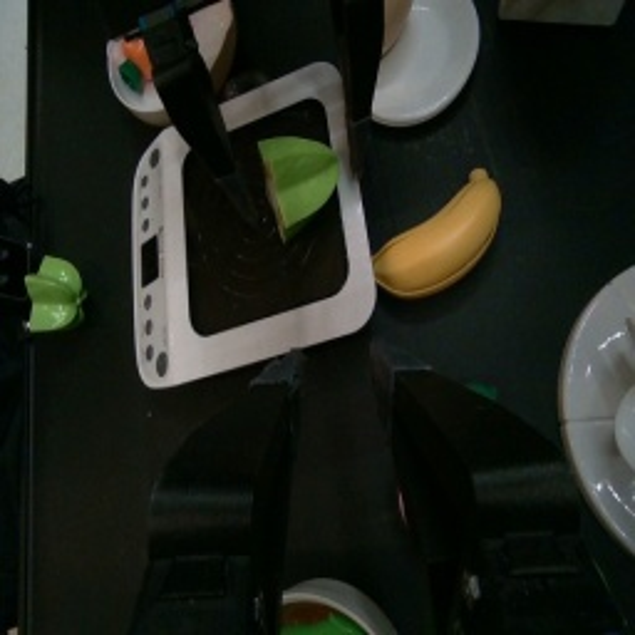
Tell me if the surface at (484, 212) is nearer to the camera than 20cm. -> No.
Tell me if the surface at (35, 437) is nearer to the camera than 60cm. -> Yes.
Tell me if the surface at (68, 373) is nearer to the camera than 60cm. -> Yes.
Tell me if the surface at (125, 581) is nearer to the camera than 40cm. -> Yes.
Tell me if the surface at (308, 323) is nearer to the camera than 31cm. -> Yes.
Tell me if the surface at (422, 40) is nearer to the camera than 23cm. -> No.
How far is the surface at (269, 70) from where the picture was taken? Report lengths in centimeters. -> 33.1
